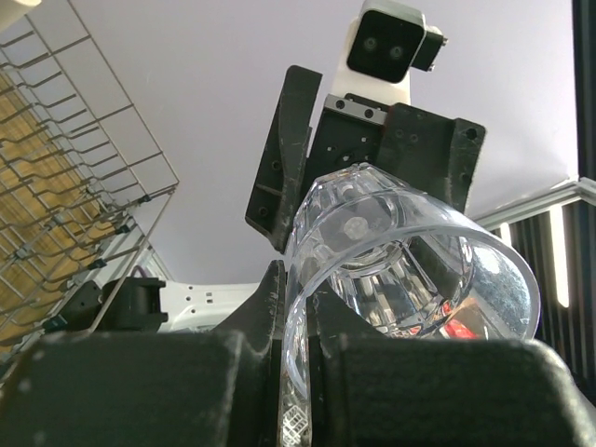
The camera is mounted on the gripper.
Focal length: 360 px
Question: Estimate the distance between the camera and the surface at (552, 165). Tell me briefly.
Answer: About 29.4 inches.

Question: What distance separates the surface at (137, 118) from the camera? Answer in a sentence.
Answer: The depth is 24.0 inches.

Question: depth from camera for the surface at (469, 38)
Tell me briefly.
Answer: 24.2 inches from the camera.

Question: The surface at (343, 146) is less than 8 inches from camera, true?
Answer: no

Question: Please report the distance between the lens and the surface at (227, 17). Tell me briefly.
Answer: About 22.2 inches.

Question: I want to know how far the surface at (88, 32) is from the camera. Tell me briefly.
Answer: Roughly 21.5 inches from the viewpoint.

Question: The surface at (26, 98) — depth? Tell me briefly.
Answer: Estimated at 21.6 inches.

